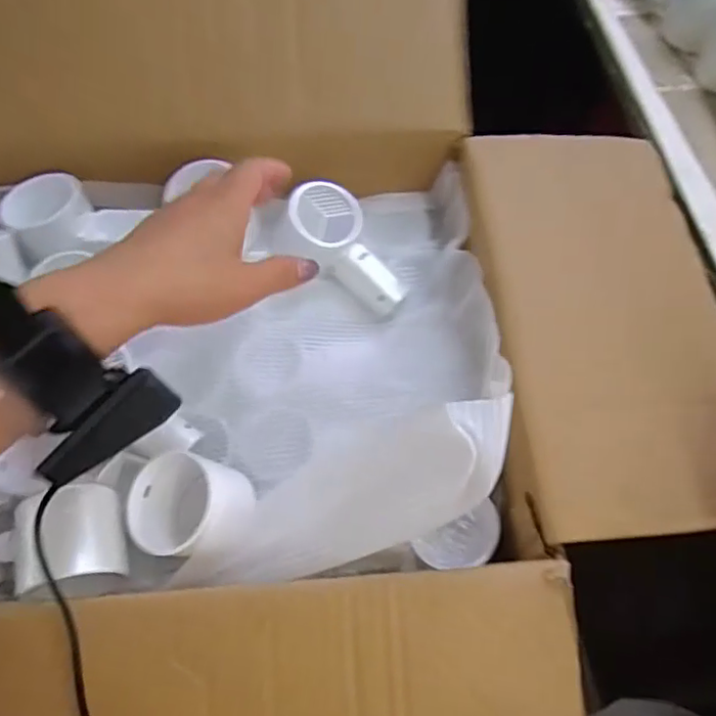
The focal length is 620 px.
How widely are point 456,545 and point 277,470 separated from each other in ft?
0.417

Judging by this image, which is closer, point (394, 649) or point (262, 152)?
point (394, 649)

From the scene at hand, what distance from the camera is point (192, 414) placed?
0.430 m

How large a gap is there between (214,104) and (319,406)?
0.814 feet

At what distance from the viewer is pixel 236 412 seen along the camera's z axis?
0.440 m

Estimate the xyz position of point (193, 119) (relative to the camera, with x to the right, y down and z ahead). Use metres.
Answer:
(-0.127, -0.185, 0.477)

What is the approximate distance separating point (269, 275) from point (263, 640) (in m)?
0.194

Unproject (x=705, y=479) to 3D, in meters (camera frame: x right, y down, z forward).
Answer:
(0.207, 0.072, 0.368)

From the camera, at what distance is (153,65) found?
47.4 cm

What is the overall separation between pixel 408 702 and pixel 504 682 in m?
0.051

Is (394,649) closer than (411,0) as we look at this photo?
Yes

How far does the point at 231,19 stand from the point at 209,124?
0.258ft

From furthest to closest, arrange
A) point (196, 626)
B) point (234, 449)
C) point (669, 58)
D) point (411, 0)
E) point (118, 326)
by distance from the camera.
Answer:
point (669, 58) > point (411, 0) > point (234, 449) > point (196, 626) > point (118, 326)

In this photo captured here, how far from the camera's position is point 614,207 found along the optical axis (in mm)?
439

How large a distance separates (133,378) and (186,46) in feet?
0.979

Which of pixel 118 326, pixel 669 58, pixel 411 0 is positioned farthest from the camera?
pixel 669 58

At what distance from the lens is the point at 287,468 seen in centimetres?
40.9

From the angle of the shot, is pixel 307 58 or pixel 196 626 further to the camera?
pixel 307 58

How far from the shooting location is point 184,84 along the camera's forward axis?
472 millimetres

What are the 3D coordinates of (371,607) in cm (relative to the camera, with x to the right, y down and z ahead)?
(0.7, 13.2, 32.8)

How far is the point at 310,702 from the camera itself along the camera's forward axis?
12.48 inches

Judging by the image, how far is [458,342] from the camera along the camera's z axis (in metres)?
0.439

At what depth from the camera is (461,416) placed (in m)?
0.306
